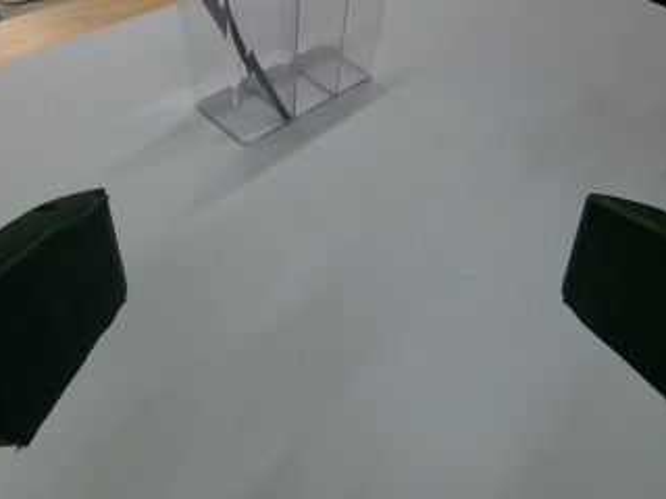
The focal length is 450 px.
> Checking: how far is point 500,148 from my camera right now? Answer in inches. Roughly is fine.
about 12 in
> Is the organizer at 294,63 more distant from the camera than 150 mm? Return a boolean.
true
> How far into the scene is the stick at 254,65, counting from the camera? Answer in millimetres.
about 254 mm
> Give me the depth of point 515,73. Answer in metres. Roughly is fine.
about 0.37 m
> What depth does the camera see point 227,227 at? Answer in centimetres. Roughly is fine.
about 25 cm
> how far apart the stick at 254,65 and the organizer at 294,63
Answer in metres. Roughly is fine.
about 0.03 m
